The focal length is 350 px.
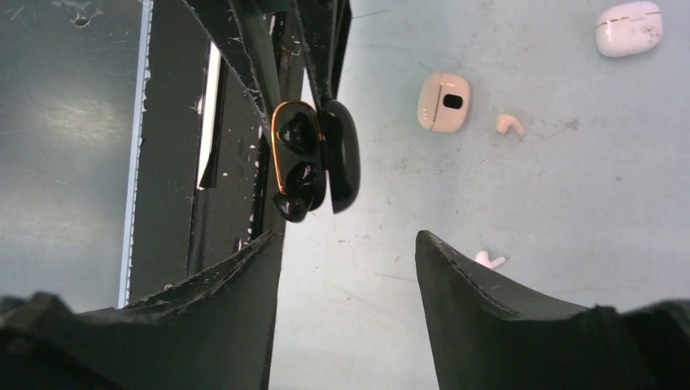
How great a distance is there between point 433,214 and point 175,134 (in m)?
0.266

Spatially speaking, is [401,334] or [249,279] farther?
[401,334]

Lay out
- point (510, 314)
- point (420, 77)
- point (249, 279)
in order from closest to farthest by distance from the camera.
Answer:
1. point (510, 314)
2. point (249, 279)
3. point (420, 77)

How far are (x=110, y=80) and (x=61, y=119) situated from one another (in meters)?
0.063

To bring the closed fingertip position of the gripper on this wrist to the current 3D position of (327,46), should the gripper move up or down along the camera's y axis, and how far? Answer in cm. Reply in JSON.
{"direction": "up", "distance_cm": 8.0}

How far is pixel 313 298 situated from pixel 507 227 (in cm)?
20.6

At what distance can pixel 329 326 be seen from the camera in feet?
1.171

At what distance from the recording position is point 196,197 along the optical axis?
13.69 inches

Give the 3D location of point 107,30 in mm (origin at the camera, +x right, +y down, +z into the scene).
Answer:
(-234, -161, 337)

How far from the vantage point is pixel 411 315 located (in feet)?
1.163

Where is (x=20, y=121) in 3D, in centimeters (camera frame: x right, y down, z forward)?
(-32.5, -7.4, 34.5)

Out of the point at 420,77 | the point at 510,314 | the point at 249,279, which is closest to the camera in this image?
the point at 510,314

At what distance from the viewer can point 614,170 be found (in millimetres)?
341

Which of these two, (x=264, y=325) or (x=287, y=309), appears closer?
(x=264, y=325)

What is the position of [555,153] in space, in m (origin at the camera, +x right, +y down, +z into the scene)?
(0.203, -0.041, 0.341)

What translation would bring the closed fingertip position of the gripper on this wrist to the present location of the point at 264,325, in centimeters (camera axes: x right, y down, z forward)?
(-2.8, 2.6, -3.1)

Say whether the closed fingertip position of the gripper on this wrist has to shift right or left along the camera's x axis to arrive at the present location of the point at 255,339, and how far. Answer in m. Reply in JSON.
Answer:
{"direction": "left", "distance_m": 0.028}

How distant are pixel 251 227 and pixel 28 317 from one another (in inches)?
12.54

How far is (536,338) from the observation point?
52mm

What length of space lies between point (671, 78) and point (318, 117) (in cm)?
37.7

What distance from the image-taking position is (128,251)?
13.88 inches

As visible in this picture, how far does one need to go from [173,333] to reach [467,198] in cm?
32.2

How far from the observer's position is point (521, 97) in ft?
1.109

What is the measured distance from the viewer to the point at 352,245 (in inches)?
13.81

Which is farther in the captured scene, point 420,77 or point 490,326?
point 420,77

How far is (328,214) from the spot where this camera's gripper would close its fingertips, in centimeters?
20.1

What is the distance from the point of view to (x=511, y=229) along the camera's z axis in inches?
13.65
